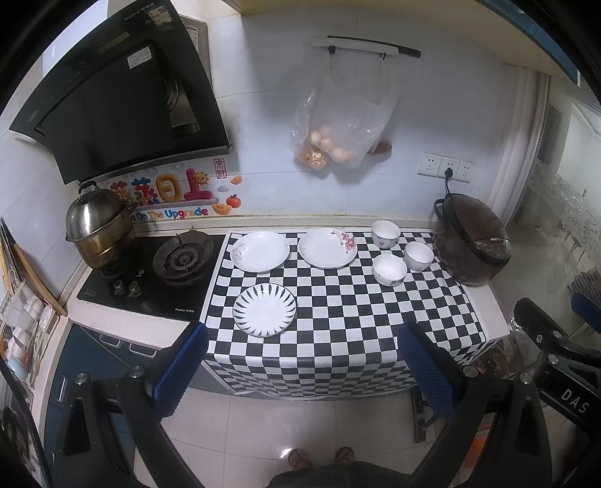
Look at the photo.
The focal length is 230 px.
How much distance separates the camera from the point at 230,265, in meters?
The depth is 0.662 m.
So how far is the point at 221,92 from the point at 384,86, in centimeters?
Roughly 46.1 cm.
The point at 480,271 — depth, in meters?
It's roughly 0.500 m from the lens.
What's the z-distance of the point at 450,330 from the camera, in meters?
About 0.473 m.
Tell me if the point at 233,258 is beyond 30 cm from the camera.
yes
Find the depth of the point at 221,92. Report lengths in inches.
That's 20.6 in.
